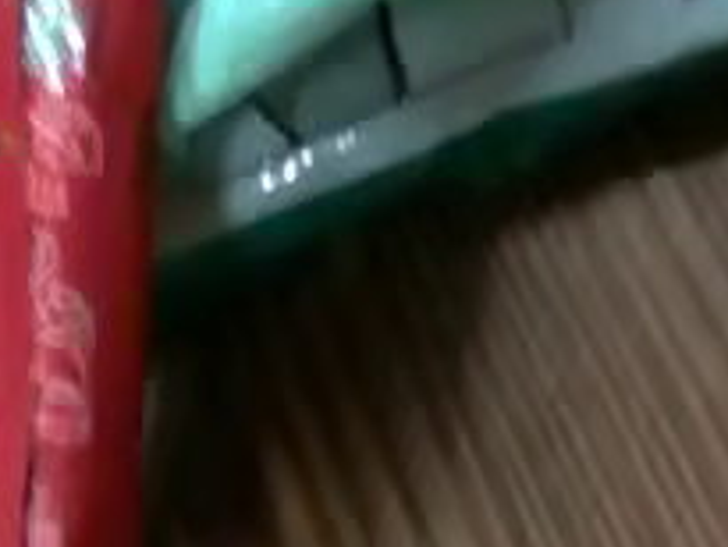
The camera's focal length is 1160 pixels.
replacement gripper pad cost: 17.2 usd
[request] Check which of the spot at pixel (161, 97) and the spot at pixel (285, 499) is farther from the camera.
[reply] the spot at pixel (285, 499)
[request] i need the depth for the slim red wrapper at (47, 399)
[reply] 105 mm
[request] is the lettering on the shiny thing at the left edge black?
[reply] no, it's pale, whitish pink
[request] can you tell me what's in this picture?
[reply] it's a blurry close-up of a shiny red object with pale lettering on the left, a pale grey and green thing with dark lines at the top, and a brown wood-look surface below.
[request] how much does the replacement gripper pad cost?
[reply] the replacement gripper pad costs 17.2 usd.
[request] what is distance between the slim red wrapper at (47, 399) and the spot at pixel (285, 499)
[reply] 29 mm
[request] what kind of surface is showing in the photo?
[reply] it's a brown, streaky surface that looks like wood.
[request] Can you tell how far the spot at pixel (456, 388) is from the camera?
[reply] 112 mm
